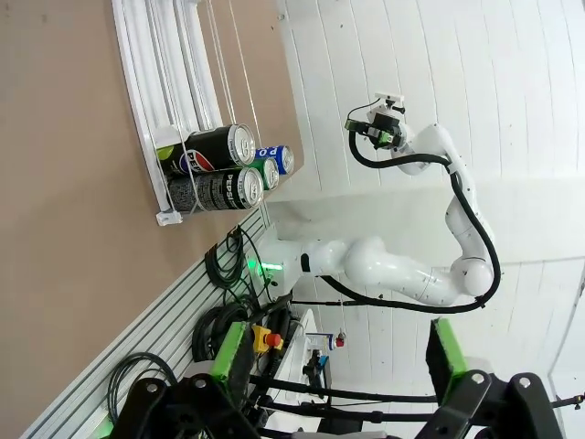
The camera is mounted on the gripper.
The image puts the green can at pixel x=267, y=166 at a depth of 490 mm.
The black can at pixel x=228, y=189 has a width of 51 mm.
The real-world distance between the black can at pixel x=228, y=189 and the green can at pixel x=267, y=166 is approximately 95 mm.
